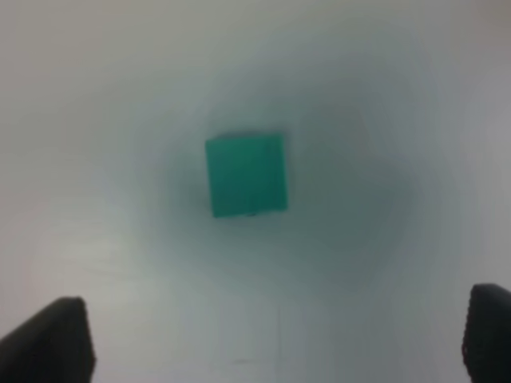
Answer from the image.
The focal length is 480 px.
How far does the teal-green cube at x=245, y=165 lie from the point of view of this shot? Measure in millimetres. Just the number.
251
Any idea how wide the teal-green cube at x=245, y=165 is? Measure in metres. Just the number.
0.040
